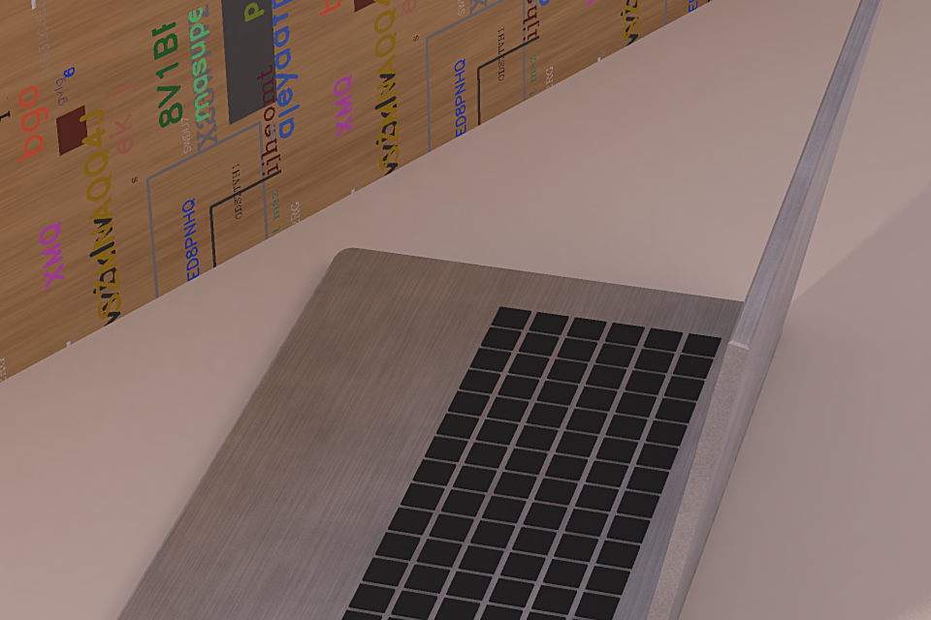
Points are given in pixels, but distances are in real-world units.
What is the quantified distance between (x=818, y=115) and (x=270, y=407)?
0.33 metres

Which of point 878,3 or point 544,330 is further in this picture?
point 544,330

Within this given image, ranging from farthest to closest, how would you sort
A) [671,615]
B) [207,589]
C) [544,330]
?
1. [544,330]
2. [207,589]
3. [671,615]

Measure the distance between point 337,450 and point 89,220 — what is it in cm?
18.1

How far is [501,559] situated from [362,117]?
1.147ft

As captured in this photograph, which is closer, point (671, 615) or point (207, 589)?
point (671, 615)

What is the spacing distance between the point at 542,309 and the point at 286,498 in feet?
0.64

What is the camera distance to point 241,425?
1439 mm

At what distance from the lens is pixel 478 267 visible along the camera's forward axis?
155.2cm

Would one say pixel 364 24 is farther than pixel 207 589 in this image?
Yes

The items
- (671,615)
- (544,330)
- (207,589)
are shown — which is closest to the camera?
(671,615)

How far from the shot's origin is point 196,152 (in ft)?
5.04

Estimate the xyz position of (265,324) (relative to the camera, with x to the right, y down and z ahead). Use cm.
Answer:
(-9.9, 0.7, 153.3)

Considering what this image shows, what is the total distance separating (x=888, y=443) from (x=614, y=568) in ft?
0.56

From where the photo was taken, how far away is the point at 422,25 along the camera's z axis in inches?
64.14

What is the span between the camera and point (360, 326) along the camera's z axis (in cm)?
150.8

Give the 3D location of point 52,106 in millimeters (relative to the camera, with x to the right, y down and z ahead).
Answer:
(-194, -96, 1450)

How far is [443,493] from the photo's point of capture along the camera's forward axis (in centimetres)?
139.2

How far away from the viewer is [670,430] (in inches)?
56.24

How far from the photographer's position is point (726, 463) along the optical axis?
131.5 cm

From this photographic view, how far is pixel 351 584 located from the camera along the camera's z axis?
1337mm

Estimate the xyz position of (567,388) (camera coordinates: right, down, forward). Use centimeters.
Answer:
(4.8, 3.7, 145.8)

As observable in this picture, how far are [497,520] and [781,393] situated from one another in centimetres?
17.8
